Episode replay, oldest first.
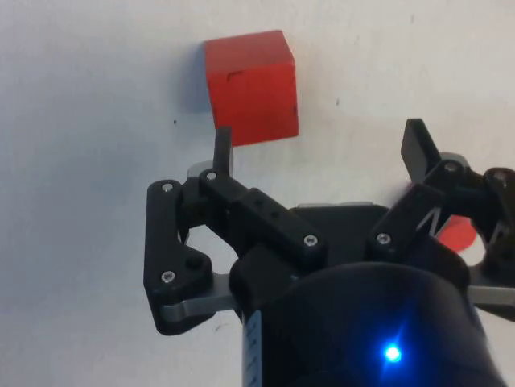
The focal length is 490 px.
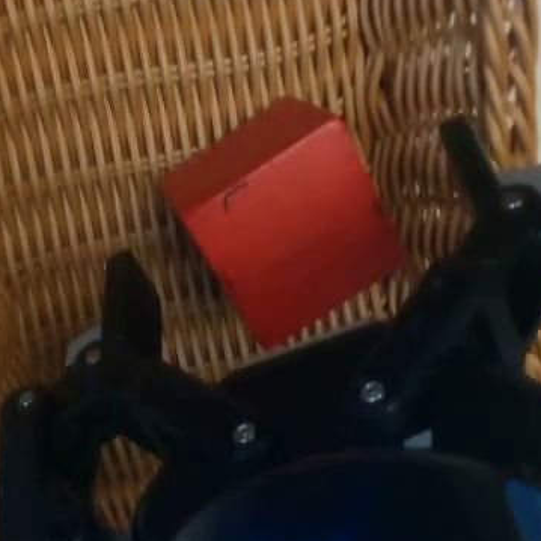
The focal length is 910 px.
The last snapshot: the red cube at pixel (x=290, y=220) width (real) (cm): 4.9
